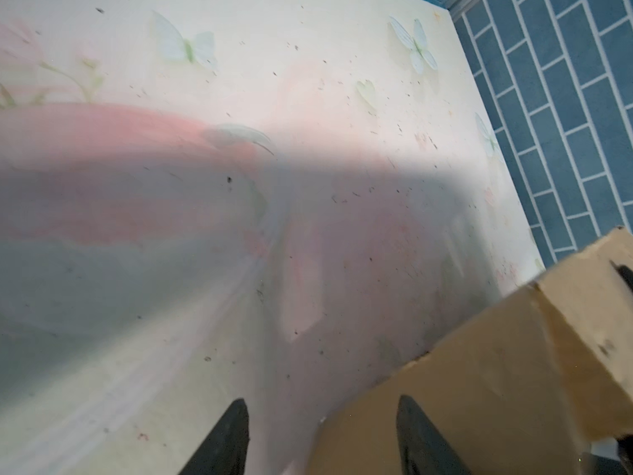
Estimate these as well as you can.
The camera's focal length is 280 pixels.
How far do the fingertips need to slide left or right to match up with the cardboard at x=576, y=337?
86 mm to the right
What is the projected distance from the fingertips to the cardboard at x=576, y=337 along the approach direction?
roughly 9 mm
